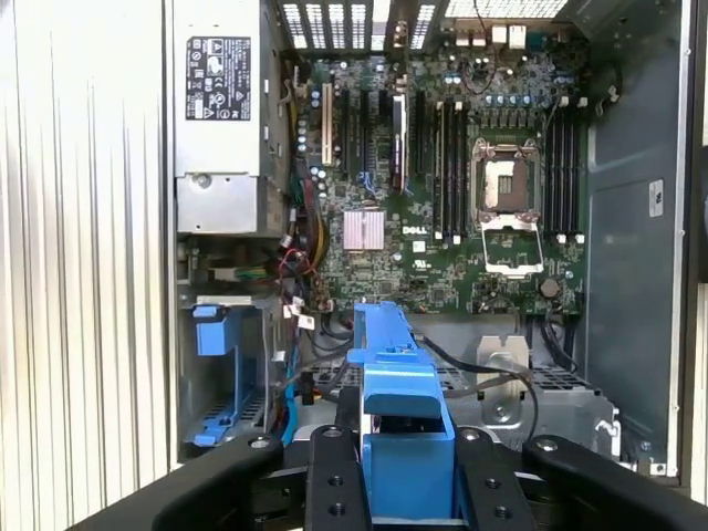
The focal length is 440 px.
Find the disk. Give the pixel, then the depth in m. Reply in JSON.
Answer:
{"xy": [397, 399], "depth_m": 0.108}

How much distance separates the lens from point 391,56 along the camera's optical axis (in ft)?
1.592

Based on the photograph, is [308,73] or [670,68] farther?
[308,73]

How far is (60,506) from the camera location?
525 millimetres

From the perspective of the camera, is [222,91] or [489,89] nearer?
[222,91]

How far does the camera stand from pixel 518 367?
0.413 meters

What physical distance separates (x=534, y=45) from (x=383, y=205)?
242 millimetres

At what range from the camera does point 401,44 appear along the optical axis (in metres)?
0.442

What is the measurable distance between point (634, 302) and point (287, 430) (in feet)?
1.099

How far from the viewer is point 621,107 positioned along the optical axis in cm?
43.6

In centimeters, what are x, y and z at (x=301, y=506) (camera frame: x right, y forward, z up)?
(-1.2, 10.3, -5.5)

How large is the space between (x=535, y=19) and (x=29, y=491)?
788 mm

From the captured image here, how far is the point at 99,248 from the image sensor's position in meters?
0.524

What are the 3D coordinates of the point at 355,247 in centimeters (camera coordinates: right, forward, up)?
(0.2, 48.8, 2.7)

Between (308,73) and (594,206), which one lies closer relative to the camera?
(308,73)

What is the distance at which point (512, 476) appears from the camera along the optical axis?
9.3 cm

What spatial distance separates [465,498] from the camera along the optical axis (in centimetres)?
9.1

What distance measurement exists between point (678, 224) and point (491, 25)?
272 mm
